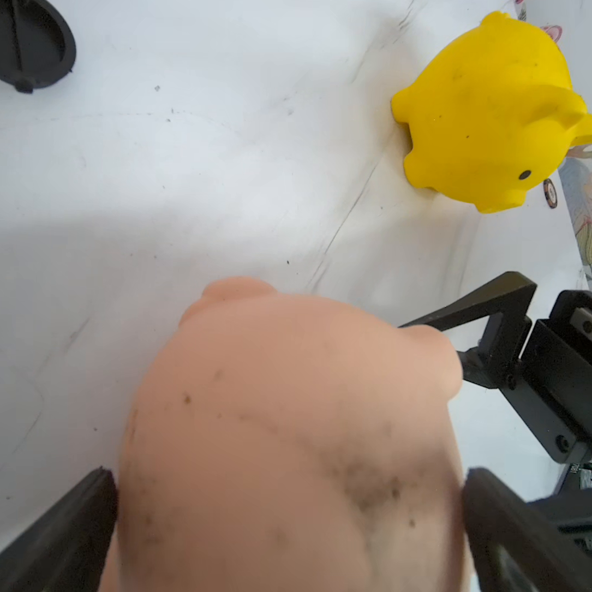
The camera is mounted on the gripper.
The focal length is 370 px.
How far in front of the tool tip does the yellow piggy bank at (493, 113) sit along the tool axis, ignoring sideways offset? 18.1 cm along the approach axis.
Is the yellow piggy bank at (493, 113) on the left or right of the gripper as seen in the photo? I'd say right.
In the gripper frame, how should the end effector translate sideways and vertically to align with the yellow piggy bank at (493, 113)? You'd move 12.4 cm right and 7.4 cm up.
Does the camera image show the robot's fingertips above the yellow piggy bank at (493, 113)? No.
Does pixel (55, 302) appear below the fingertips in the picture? No.
